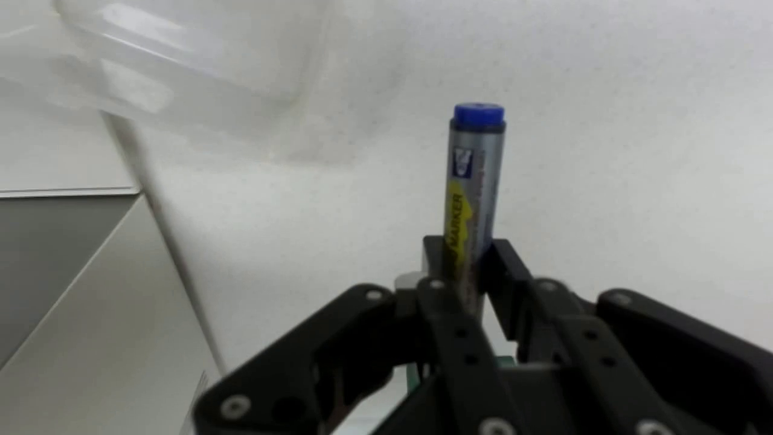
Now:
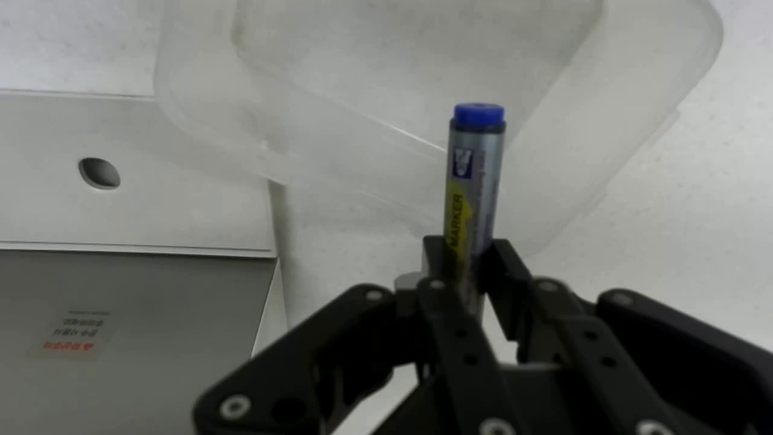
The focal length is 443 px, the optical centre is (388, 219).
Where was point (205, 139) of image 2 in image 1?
[46, 91]
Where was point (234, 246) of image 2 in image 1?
[98, 185]
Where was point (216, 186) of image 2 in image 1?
[67, 132]
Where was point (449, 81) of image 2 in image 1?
[239, 26]
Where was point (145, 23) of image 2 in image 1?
out of view
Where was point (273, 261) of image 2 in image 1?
[133, 197]
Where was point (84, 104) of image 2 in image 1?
out of view
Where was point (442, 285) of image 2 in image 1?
on the gripper
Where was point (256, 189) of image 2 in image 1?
[100, 132]
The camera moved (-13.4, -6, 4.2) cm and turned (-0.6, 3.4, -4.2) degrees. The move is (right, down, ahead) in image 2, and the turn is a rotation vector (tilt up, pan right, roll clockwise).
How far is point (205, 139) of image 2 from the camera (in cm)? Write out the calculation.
Match in image 1: (46, 91)
Lens distortion: small
Without the rotation = (46, 91) rotated by (0.6, -3.4, 4.2) degrees = (12, 52)
Parallax in x = 12 - 205 = -193 px
Pixels from centre = 12 - 388 = -376 px
Depth = (focal length * move right - pixels from centre * move ahead) / parallax = (443 * (-13.4) - (-376) * 4.2) / (-193) = (-5936.2 - (-1579.2)) / (-193) = -4357 / (-193) = 22.6 cm
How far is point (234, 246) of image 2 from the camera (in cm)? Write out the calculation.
Match in image 1: (98, 185)
Lens distortion: small
Without the rotation = (98, 185) rotated by (0.6, -3.4, 4.2) degrees = (62, 156)
Parallax in x = 62 - 234 = -172 px
Pixels from centre = 62 - 388 = -326 px
Depth = (focal length * move right - pixels from centre * move ahead) / parallax = (443 * (-13.4) - (-326) * 4.2) / (-172) = (-5936.2 - (-1369.2)) / (-172) = -4567 / (-172) = 26.6 cm
